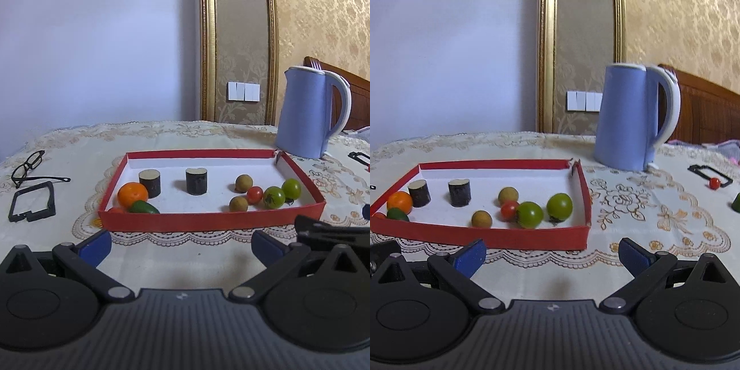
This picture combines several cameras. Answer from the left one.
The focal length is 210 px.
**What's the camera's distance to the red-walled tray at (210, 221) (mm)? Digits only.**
248

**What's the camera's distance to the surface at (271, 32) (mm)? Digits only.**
773

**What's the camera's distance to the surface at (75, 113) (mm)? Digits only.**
901

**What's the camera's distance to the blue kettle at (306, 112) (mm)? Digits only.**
430

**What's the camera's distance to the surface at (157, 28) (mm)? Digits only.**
783

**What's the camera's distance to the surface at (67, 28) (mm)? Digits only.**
687

